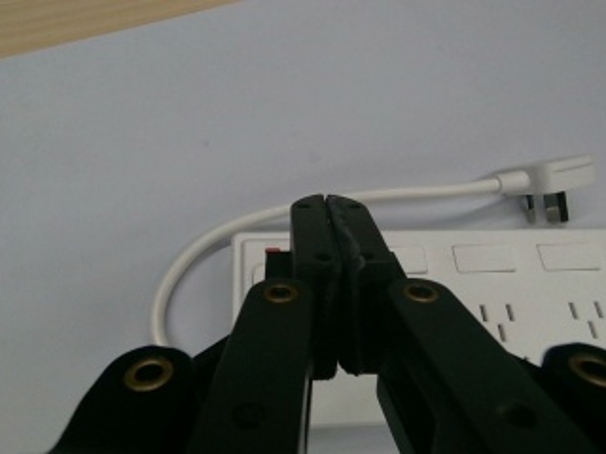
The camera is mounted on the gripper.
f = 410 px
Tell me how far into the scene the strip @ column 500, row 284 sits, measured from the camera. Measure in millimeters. approximately 194 millimeters
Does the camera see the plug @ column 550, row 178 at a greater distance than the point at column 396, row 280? yes
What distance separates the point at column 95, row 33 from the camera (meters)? approximately 0.272 meters
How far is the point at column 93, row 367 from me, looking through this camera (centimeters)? approximately 18.7 centimeters
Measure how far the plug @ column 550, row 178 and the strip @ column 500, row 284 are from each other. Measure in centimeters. approximately 6.5 centimeters
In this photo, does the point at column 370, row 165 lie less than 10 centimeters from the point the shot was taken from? no
